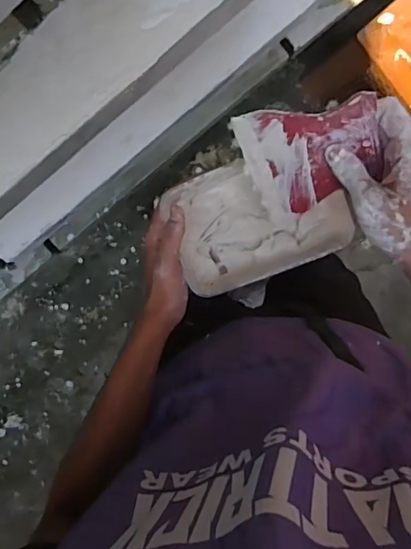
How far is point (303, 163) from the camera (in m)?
0.41
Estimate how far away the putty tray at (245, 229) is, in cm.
47.8
